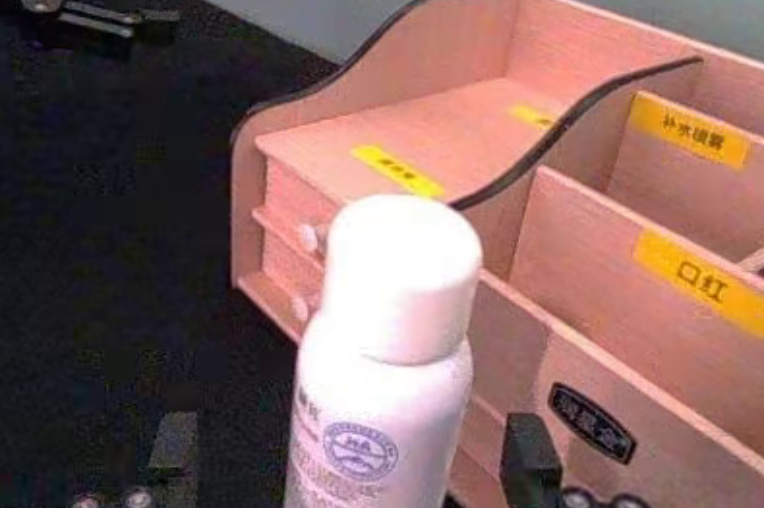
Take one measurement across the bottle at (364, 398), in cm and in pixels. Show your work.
Actual size ~ 4.1 cm
Opposite edges: (295, 392), (464, 407)
Size in the image = sqrt((464 - 295)**2 + (407 - 392)**2) = 170 px
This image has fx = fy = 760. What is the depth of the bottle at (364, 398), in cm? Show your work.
Distance from the camera = focal length * actual size / size in the image = 760 * 4.1 / 170 = 18.3 cm
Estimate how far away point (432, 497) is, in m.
0.196
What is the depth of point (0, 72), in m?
0.605
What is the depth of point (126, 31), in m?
0.376
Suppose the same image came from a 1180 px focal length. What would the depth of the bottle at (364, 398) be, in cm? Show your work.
Distance from the camera = focal length * actual size / size in the image = 1180 * 4.1 / 170 = 28.5 cm
